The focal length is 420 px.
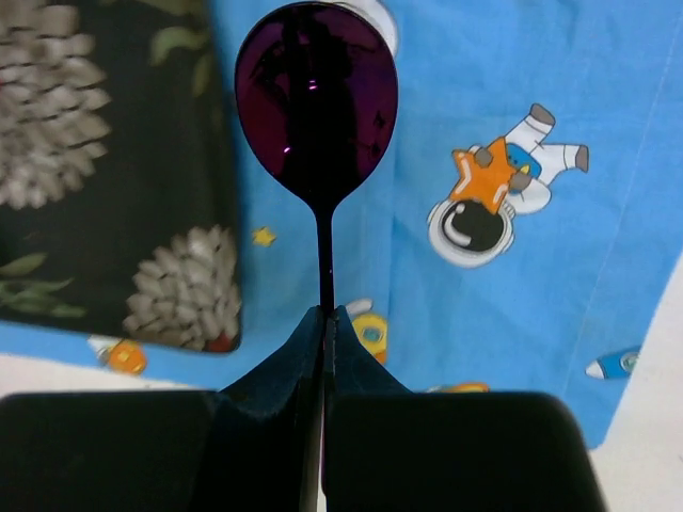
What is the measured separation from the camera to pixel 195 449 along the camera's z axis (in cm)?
3.1

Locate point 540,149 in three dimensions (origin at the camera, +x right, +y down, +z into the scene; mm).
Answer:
(82, -46, 175)

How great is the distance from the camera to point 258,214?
0.700 feet

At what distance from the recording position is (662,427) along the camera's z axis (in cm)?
22.6

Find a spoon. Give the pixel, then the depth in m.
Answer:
(316, 96), 0.111 m

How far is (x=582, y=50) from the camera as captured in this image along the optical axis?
15.7cm

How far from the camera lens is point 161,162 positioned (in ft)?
0.669

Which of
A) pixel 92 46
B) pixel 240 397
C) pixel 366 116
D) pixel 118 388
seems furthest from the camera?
pixel 118 388

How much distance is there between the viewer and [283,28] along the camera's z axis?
10.5 cm

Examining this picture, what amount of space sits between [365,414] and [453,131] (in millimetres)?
166

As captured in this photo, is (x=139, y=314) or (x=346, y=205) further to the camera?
(x=139, y=314)

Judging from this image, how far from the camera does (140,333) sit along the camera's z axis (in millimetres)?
240

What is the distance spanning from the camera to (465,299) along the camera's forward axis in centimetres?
21.3

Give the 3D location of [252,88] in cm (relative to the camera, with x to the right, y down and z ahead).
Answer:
(-2.4, -4.6, 11.2)

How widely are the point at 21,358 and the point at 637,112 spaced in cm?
40.7

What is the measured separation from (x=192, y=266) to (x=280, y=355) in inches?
5.70

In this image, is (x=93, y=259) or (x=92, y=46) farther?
(x=93, y=259)

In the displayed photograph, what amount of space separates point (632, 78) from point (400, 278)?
126 mm
